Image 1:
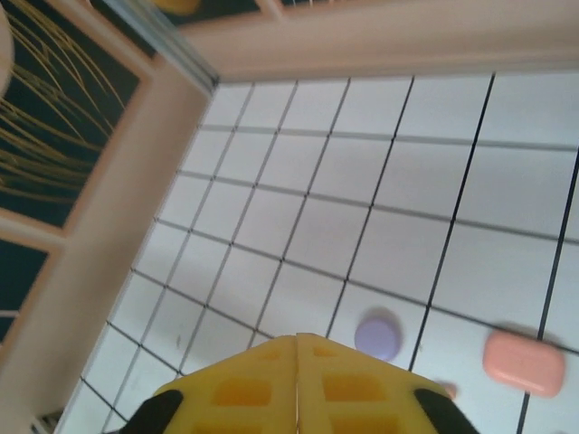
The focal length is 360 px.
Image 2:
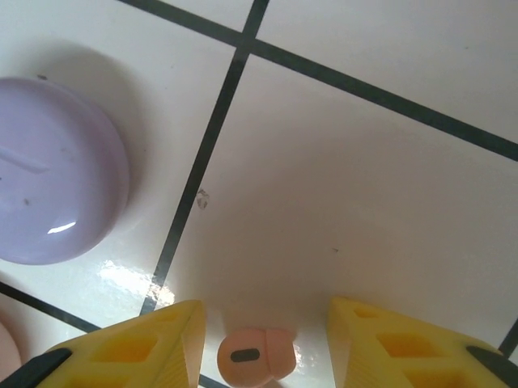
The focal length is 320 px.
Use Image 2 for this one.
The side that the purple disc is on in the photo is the left.
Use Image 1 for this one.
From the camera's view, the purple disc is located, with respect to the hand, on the right.
